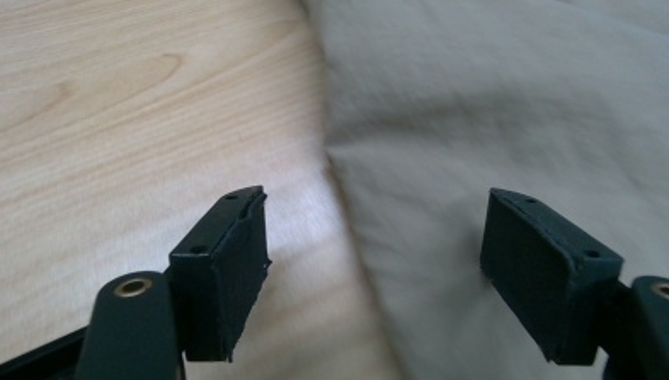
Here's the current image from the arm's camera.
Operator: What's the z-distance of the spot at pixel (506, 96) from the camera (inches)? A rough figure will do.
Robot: 5
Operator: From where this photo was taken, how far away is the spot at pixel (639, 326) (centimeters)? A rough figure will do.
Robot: 6
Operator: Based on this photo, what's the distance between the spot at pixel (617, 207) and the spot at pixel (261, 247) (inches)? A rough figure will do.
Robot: 4
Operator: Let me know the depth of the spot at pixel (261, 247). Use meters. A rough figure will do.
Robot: 0.09
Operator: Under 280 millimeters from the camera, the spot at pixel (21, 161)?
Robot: Yes.
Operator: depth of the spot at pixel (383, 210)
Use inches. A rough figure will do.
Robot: 4
